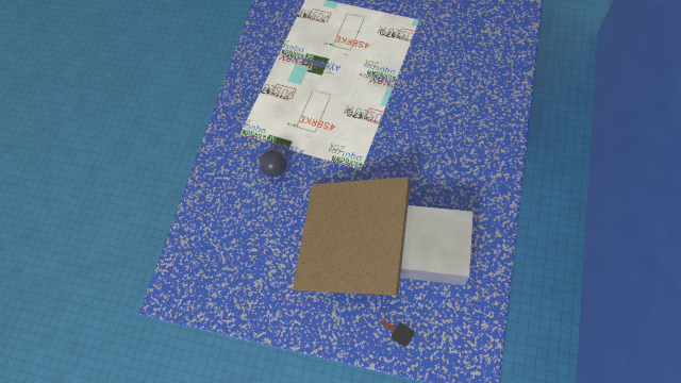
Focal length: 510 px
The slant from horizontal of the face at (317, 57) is 0°.
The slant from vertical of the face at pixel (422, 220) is 90°.
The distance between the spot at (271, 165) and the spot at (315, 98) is 15.3cm.
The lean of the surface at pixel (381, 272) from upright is 68°.
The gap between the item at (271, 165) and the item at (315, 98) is 2.2cm.
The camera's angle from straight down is 23°.
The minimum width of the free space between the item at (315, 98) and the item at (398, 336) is 22.6cm.
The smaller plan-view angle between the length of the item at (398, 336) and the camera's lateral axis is 34°.
